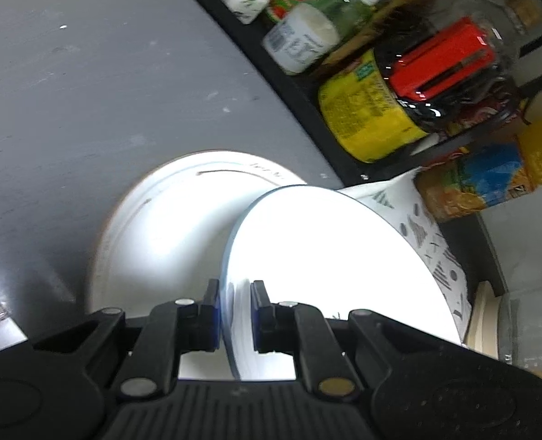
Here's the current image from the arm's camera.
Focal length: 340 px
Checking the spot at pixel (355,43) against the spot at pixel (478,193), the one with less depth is the spot at pixel (355,43).
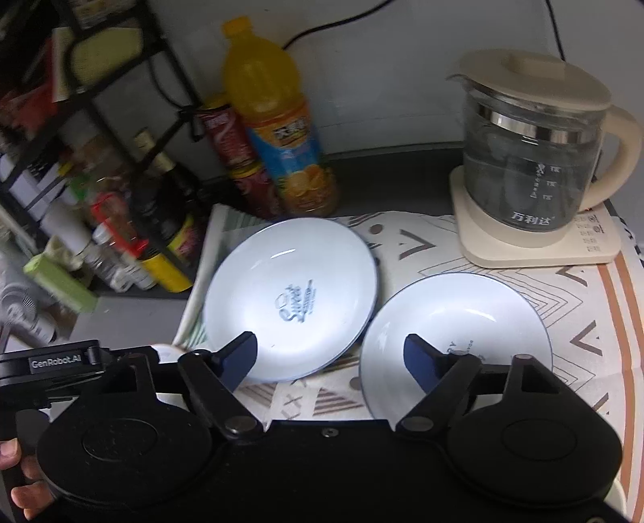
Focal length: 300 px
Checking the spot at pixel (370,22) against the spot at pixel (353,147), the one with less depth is the spot at pixel (370,22).
